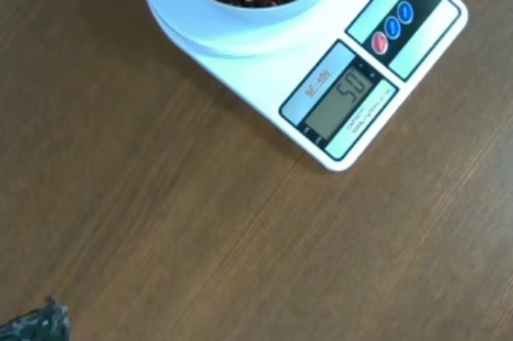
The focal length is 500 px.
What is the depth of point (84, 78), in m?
0.370
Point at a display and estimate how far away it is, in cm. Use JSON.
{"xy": [352, 89], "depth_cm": 34.3}
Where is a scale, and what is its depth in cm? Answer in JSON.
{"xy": [328, 67], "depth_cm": 34.2}
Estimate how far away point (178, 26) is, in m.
0.332
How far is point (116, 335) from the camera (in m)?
0.341
